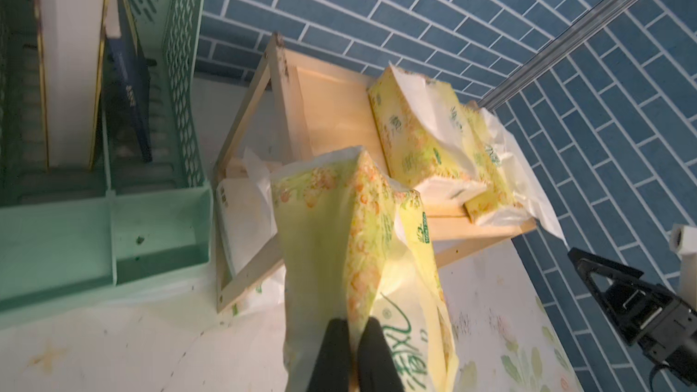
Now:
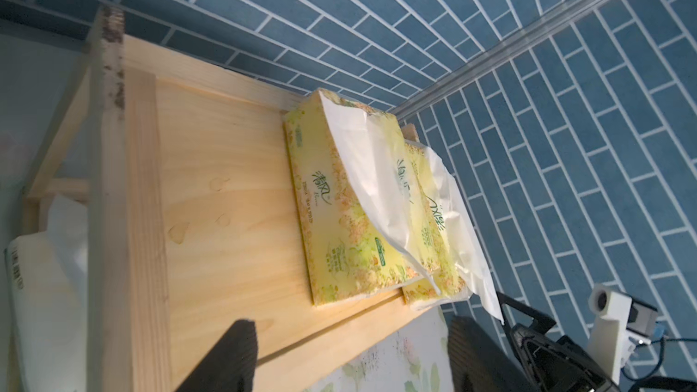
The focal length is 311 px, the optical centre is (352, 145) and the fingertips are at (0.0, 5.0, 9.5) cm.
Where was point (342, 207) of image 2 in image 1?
[409, 130]
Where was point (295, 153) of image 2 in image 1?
[377, 110]
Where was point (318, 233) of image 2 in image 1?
[395, 152]
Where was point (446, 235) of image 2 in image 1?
[502, 171]
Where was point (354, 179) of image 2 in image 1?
[417, 114]
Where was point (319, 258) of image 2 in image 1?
[397, 167]
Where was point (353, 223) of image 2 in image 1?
[417, 138]
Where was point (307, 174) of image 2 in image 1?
[385, 119]
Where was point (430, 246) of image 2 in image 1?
[481, 166]
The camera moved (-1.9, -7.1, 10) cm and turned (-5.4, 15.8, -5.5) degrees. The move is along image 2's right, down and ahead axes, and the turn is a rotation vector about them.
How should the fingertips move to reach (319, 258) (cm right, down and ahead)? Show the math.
Match in image 1: (397, 167)
Lens distortion: small
Without the rotation = (397, 167) rotated by (5.4, -15.8, 5.5) degrees = (310, 138)
Shift in y = 138 - 258 = -120 px
Pixels from centre = 138 - 145 = -7 px
Depth = (focal length * move down - pixels from centre * move ahead) / shift = (311 * (-7.1) - (-7) * 10) / (-120) = (-2208.1 - (-70)) / (-120) = -2138.1 / (-120) = 17.8 cm
Right of the camera ~ -1.9 cm
Down from the camera ~ 6.0 cm
From the fingertips = (right, down, depth) - fingertips = (-1.9, 6.0, 17.8) - (0.0, 5.0, 9.5) = (-1.9, 1.0, 8.3) cm
Would the fingertips close on that exact spot? no
